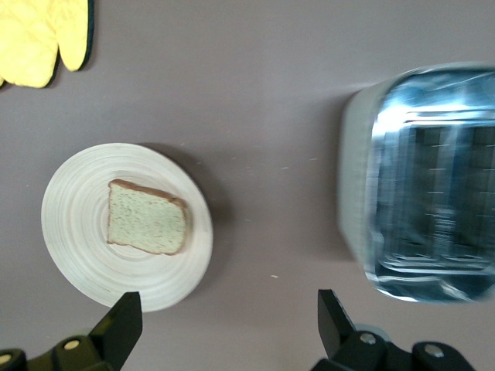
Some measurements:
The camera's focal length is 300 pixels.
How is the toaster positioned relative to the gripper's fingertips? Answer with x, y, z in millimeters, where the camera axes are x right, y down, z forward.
(185, -86, 147)
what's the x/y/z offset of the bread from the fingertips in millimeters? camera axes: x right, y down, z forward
(-160, -7, 336)
